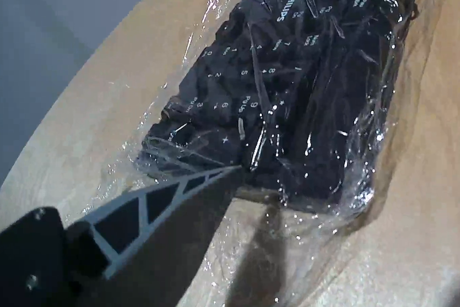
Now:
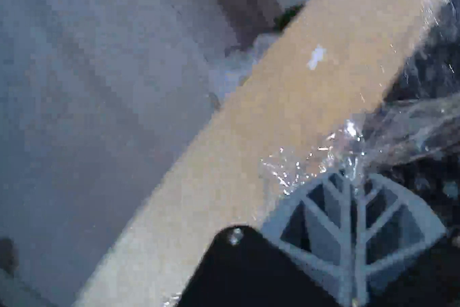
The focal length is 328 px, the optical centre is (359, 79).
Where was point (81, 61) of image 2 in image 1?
[41, 9]
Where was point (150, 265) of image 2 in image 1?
[44, 162]
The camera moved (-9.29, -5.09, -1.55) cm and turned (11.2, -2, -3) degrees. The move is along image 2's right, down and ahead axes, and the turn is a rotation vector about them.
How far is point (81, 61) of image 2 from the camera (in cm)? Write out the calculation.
In image 1: (41, 9)
Lens distortion: too large to triangulate
Estimated depth ≈ 120.4 cm
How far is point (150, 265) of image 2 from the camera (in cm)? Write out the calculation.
In image 1: (44, 162)
Lens distortion: too large to triangulate
Estimated depth ≈ 24.1 cm
